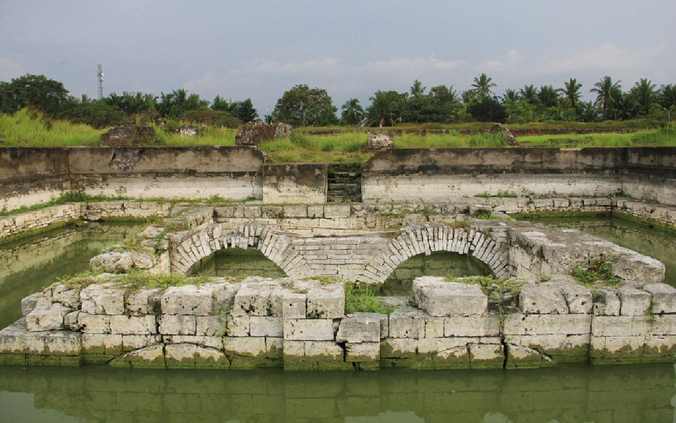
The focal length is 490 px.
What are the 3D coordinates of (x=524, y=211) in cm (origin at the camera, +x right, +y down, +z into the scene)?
(559, 1, 1475)

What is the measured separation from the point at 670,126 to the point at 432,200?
1250 centimetres

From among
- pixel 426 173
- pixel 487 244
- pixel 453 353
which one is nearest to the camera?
pixel 453 353

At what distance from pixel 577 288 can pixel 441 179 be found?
10202 millimetres

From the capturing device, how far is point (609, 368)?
16.4 feet

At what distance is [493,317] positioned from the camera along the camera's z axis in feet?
16.3

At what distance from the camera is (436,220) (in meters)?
8.91

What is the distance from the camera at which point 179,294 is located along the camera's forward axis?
5.07m

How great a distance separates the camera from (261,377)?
16.2 feet

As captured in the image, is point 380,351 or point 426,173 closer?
point 380,351

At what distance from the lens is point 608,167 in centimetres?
1539

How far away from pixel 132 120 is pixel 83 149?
18.2 feet

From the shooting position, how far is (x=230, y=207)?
1058 cm

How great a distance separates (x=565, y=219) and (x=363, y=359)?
1169cm

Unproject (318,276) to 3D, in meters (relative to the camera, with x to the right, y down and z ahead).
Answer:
(-0.23, 0.75, 5.67)

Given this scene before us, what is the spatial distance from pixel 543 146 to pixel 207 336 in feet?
51.3

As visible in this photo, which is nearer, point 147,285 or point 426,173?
point 147,285

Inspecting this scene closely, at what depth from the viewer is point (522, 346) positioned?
501cm

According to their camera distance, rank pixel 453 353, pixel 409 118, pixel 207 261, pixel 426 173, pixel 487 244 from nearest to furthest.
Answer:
pixel 453 353 → pixel 487 244 → pixel 207 261 → pixel 426 173 → pixel 409 118

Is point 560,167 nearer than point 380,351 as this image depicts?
No

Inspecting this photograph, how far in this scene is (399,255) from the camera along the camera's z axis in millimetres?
8203

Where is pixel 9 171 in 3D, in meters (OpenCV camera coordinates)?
(-8.64, -1.04, 12.91)

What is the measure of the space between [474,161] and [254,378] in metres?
11.8
